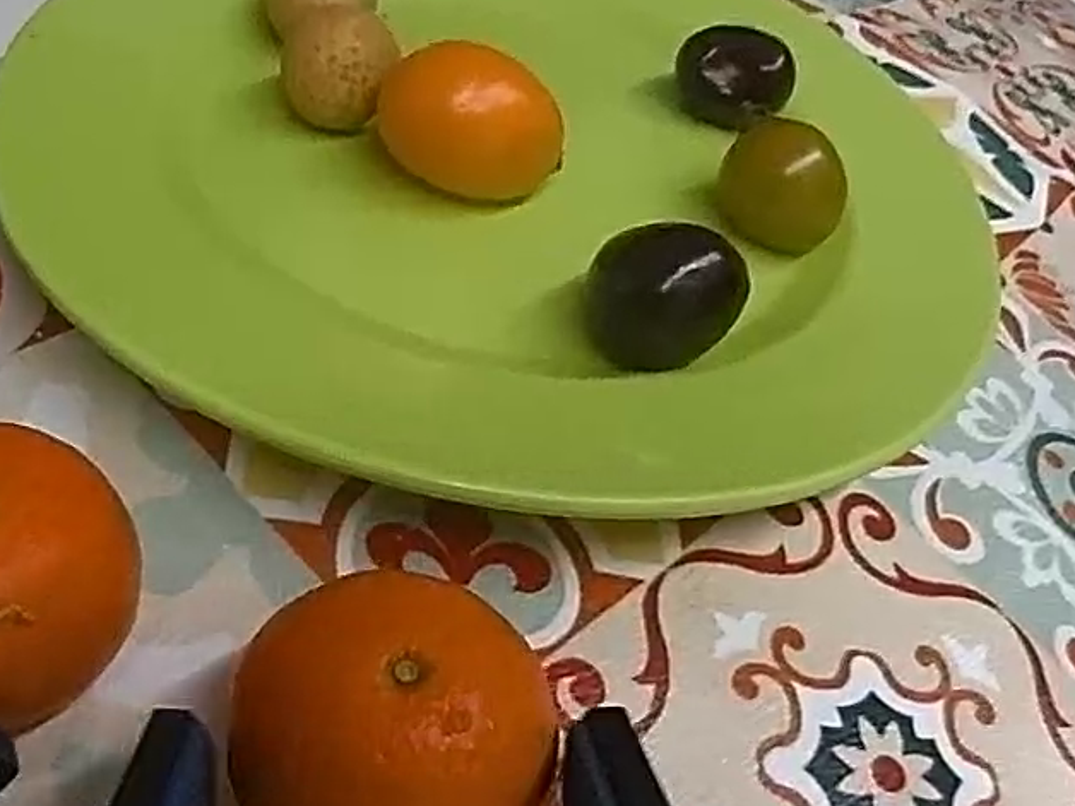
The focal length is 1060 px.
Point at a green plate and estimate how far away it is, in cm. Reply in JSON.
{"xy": [356, 319], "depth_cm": 18.5}
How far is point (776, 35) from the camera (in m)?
0.260
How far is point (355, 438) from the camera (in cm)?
15.0
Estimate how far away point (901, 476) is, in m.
0.186
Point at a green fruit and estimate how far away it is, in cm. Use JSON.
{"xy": [784, 180], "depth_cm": 20.1}
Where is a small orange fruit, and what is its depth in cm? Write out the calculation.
Location: (471, 118)
Edge pixels: (386, 78), (559, 165)
Span in the image = sqrt((559 - 386)**2 + (165 - 78)**2) = 194 px
Real span ~ 3.8 cm
Distance = focal length * real span / span in the image = 1060 * 3.8 / 194 = 20.8 cm
